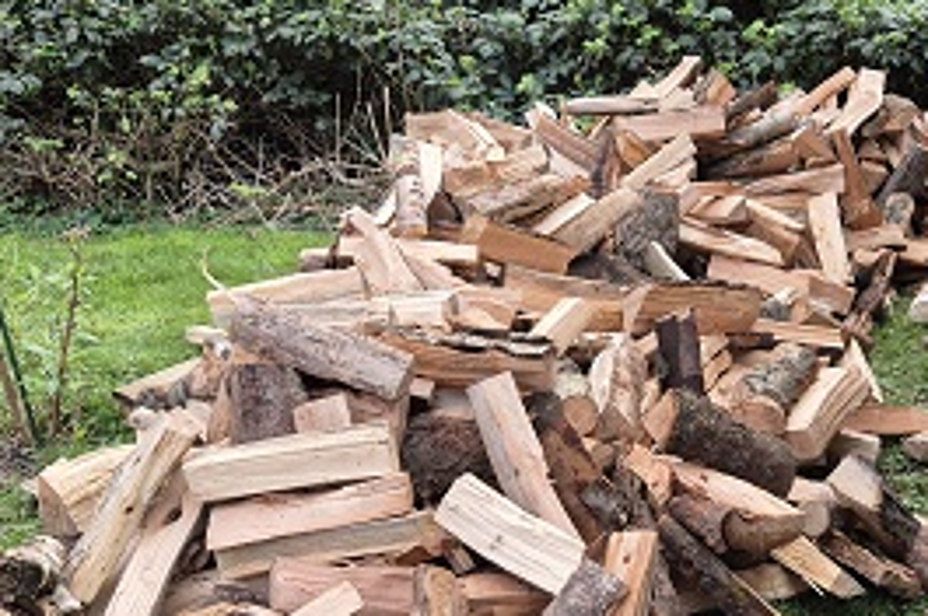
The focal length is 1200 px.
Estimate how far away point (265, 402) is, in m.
3.031
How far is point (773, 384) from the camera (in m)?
3.746
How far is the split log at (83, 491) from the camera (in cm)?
314.0
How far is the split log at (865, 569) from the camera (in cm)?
303.2
